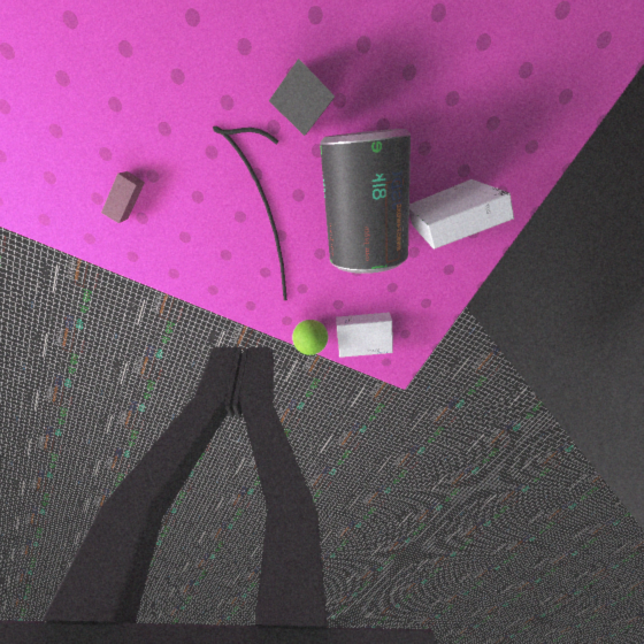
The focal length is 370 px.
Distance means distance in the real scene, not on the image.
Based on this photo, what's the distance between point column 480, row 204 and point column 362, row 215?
3.6 inches
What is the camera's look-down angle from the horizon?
62 deg
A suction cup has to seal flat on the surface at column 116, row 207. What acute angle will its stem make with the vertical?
0 deg
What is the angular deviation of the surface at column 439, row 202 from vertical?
0 deg
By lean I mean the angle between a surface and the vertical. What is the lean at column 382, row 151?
75 deg
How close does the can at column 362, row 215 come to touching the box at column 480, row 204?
0.2 inches
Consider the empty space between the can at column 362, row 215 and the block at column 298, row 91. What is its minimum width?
0.5 inches
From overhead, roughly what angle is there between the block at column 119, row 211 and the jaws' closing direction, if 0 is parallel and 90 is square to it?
55 deg
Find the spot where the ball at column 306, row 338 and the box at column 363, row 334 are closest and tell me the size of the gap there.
0.4 inches
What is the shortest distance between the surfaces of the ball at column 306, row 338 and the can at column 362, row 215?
3.0 inches
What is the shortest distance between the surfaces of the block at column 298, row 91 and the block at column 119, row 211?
5.7 inches
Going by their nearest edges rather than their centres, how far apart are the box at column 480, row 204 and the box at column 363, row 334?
3.9 inches
